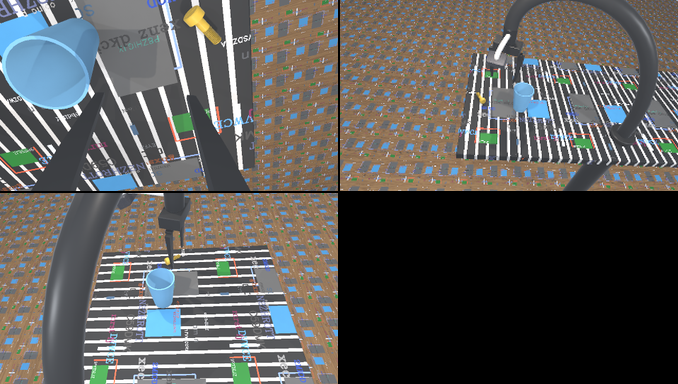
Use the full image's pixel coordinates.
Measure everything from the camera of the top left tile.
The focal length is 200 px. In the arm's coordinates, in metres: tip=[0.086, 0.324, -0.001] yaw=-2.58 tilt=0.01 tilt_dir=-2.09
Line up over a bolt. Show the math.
Bolt: at (197, 20)
Where the gripper would land: (146, 53)
Offset right in the image ≈ 0.055 m
Offset up in the image ≈ 0.053 m
Image right, in the arm's axes = (cos(yaw), sin(yaw)) = (cos(-2.58), sin(-2.58)) = (-0.846, -0.533)
Image up, in the arm's axes = (-sin(yaw), cos(yaw)) = (0.533, -0.846)
Move = offset right × image right + offset up × image up = 0.055 × (-0.846, -0.533) + 0.053 × (0.533, -0.846) = (-0.018, -0.074) m
Goal = tip + move = (0.086, 0.324) + (-0.018, -0.074) = (0.068, 0.250) m
Length of the move = √((-0.018)² + (-0.074)²) = 0.076 m
Lined up before moving (within 0.02 m)? 0.076 ≥ 0.02, so no
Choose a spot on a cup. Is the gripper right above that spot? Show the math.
Cup: at (52, 64)
Where the gripper would land: (146, 53)
Offset right in the image ≈ -0.109 m
Offset up in the image ≈ 0.002 m
Image right, in the arm's axes = (cos(yaw), sin(yaw)) = (cos(-2.58), sin(-2.58)) = (-0.846, -0.533)
Image up, in the arm's axes = (-sin(yaw), cos(yaw)) = (0.533, -0.846)
Move = offset right × image right + offset up × image up = -0.109 × (-0.846, -0.533) + 0.002 × (0.533, -0.846) = (0.093, 0.056) m
Goal = tip + move = (0.086, 0.324) + (0.093, 0.056) = (0.179, 0.380) m
Length of the move = √(0.093² + 0.056²) = 0.109 m
Lined up (within 0.02 m)? 0.109 ≥ 0.02, so no
